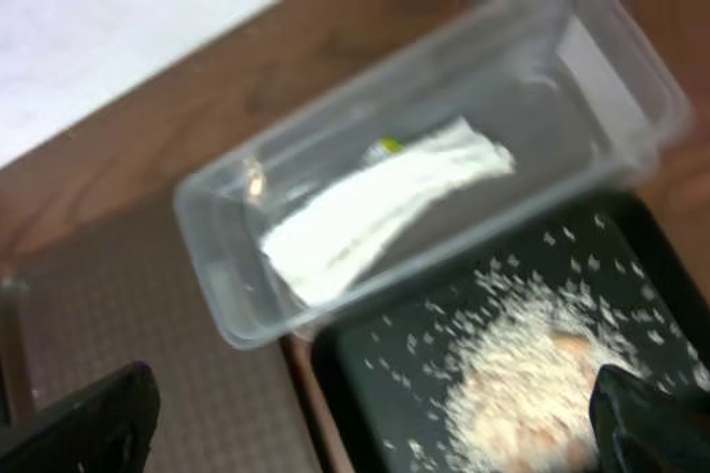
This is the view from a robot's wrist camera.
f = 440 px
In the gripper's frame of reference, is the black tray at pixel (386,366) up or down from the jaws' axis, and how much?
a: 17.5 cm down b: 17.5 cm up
a: 17.5 cm down

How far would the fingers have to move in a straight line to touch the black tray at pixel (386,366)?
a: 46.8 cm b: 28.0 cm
b: 28.0 cm

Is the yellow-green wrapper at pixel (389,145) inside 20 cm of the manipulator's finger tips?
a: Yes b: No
b: No

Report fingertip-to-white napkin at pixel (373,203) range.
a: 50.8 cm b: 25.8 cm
b: 25.8 cm

